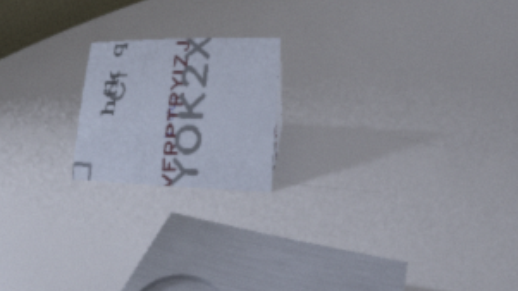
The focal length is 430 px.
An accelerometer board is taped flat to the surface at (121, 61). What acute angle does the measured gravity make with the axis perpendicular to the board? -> roughly 43°
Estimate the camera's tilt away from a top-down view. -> roughly 53°
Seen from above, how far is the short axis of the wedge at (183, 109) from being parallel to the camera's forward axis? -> roughly 8°
